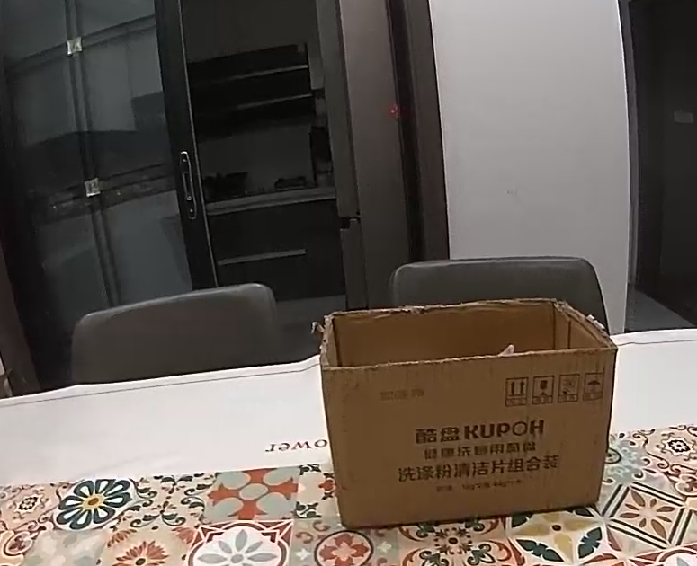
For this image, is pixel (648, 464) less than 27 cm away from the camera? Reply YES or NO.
NO

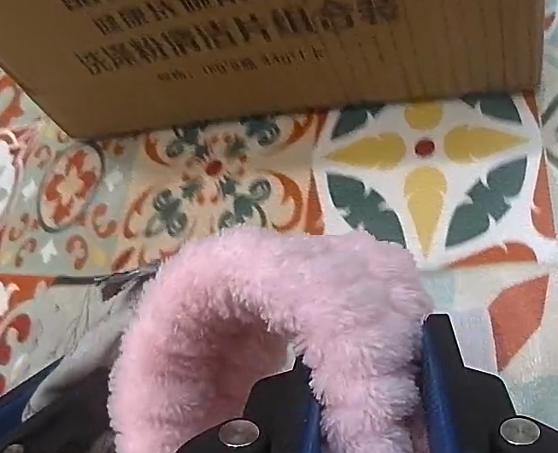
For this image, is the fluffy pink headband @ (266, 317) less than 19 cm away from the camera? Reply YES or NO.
YES

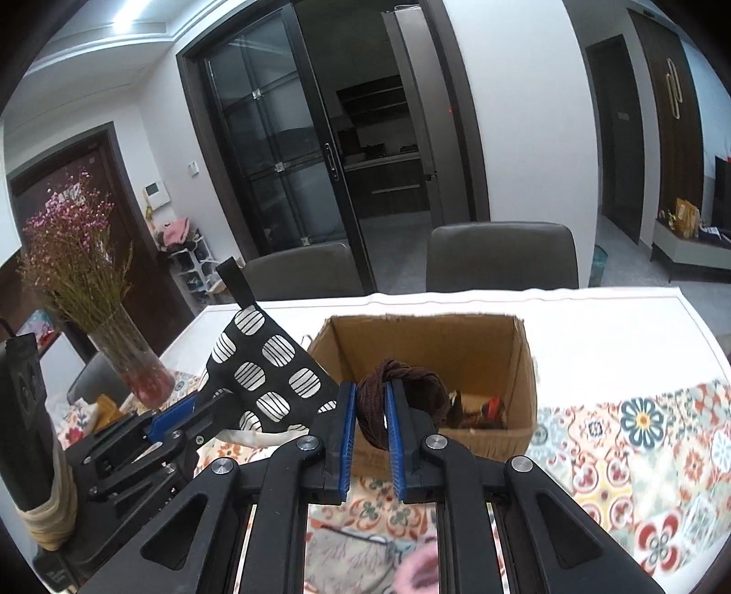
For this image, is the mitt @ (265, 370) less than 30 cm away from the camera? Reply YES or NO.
YES

